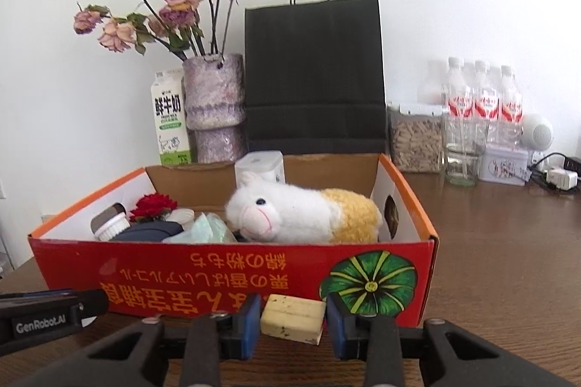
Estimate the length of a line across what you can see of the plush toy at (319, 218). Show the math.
True size ~ 11.7 cm
Edge pixels: (228, 203), (378, 229)
Size in pixels = sqrt((378 - 228)**2 + (229 - 203)**2) = 152 px
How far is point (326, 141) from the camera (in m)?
0.557
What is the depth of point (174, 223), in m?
0.334
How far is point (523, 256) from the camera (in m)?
0.263
